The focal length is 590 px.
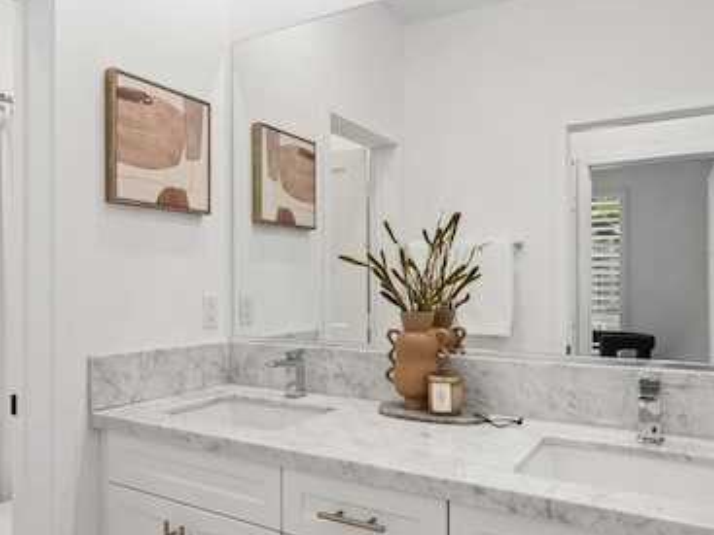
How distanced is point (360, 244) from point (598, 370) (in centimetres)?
79

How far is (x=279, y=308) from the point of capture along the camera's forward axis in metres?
2.03

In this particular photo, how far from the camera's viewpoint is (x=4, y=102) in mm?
2366

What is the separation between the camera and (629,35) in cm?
151

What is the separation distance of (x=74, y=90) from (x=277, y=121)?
668mm

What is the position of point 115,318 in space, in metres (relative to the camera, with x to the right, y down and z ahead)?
(-0.69, 0.15, 1.67)

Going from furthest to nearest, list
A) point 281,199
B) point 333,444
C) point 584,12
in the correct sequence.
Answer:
point 281,199
point 584,12
point 333,444

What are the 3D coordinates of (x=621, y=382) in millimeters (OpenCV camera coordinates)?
(635, 280, 1421)

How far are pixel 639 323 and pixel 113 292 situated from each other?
1405 millimetres

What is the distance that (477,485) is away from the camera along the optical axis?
1.00 meters

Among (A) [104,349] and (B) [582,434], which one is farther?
(A) [104,349]

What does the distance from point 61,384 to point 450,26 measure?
146cm

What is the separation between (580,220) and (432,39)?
0.69m

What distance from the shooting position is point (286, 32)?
203 centimetres

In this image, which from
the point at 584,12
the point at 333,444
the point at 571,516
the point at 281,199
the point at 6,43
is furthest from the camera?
the point at 6,43

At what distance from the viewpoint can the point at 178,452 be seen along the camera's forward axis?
1.40 meters

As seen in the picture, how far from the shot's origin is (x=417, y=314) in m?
1.61

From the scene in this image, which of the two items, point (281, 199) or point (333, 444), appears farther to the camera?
point (281, 199)

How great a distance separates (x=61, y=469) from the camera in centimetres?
149

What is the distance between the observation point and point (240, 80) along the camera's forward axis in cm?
211

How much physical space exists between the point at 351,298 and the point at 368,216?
0.86 ft

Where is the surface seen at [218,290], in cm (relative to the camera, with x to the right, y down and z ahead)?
(-48, 9, 204)

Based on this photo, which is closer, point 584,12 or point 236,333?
point 584,12
